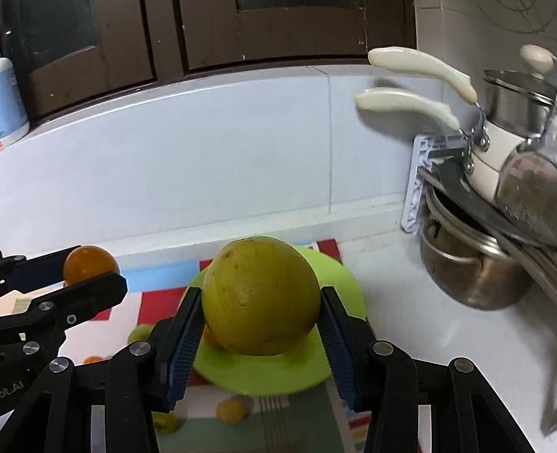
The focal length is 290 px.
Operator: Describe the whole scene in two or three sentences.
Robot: A black robotic gripper reaches over a light countertop where small round fruits lie around a green plate on a colorful mat, with a large round fruit between its fingers. Metal pots and pans are stacked on the right, some with cream-colored handles. Behind the counter is a pale backsplash with dark-framed panels above it.
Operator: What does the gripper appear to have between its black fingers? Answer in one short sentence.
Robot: It appears to have a large, round, yellowish-brown fruit between its fingers.
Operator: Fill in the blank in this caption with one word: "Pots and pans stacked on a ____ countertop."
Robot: White
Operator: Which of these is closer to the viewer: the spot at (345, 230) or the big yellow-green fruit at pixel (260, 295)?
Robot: the big yellow-green fruit at pixel (260, 295)
